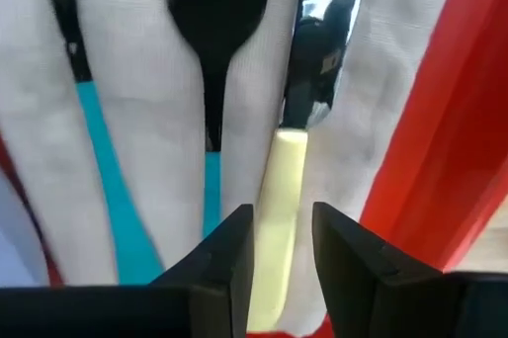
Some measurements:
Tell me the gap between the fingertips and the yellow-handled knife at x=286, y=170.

Roughly 0.017 metres.

